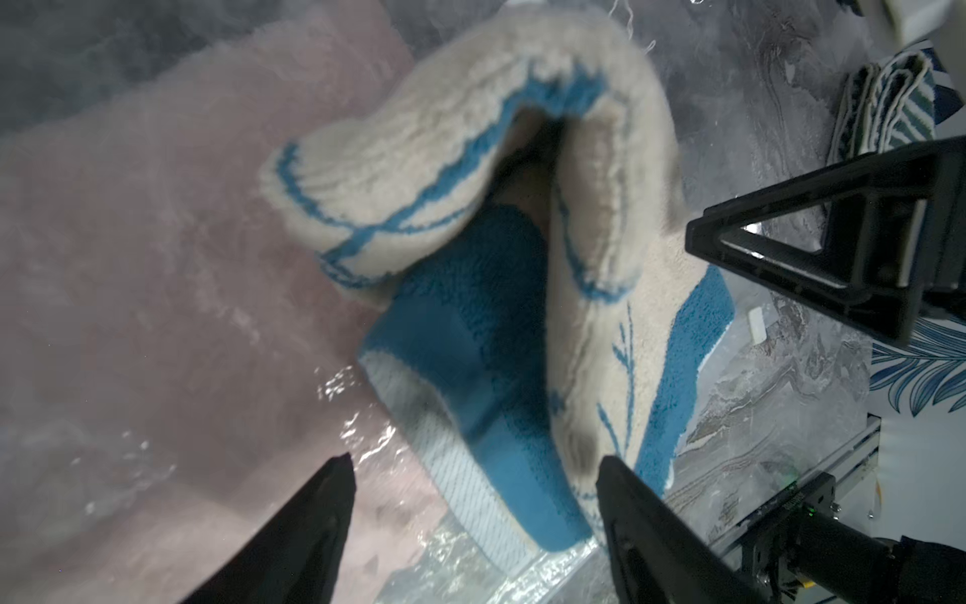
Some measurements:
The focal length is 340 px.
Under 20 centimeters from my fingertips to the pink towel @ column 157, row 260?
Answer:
Yes
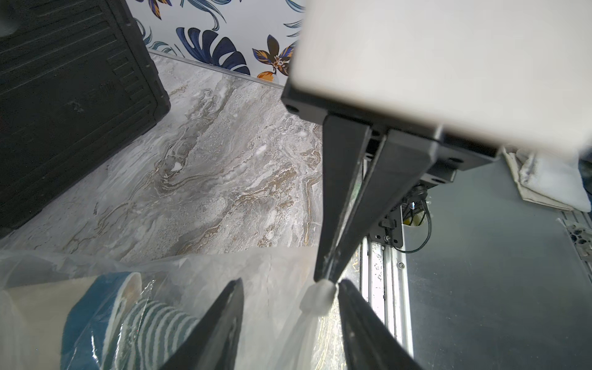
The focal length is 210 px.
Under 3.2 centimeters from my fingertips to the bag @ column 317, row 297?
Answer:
Yes
